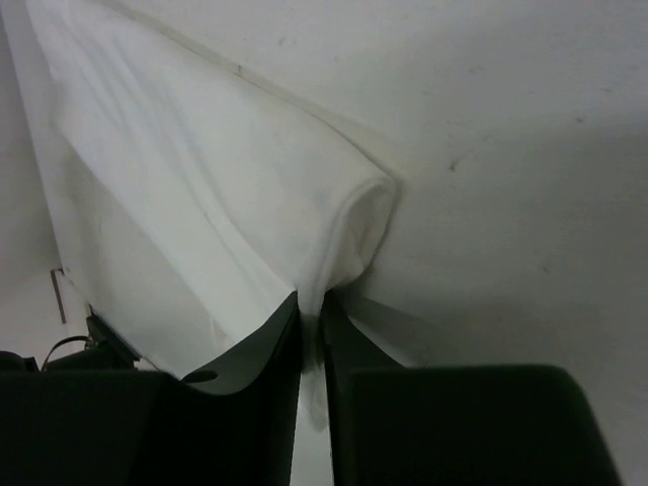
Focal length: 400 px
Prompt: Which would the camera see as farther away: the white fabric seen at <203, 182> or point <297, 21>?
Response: the white fabric seen at <203, 182>

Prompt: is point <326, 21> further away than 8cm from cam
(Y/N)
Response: Y

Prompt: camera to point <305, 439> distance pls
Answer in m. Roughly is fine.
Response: approximately 0.19m

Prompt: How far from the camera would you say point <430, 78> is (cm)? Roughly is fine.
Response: approximately 10cm

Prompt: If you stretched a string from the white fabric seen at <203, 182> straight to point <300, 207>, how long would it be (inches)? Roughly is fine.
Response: approximately 3in

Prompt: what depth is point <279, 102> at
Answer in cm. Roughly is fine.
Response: approximately 15cm

